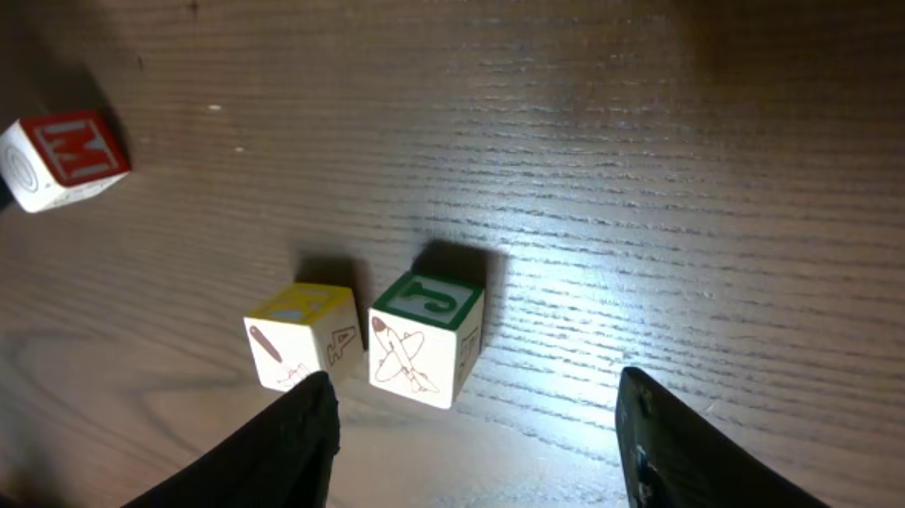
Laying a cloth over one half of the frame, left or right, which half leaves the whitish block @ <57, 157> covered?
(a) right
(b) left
b
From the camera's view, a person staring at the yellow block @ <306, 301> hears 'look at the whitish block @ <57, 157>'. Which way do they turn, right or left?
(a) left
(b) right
a
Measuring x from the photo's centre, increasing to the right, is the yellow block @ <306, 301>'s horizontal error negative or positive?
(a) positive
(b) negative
b
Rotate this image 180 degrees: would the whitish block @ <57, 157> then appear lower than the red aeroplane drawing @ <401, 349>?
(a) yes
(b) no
a
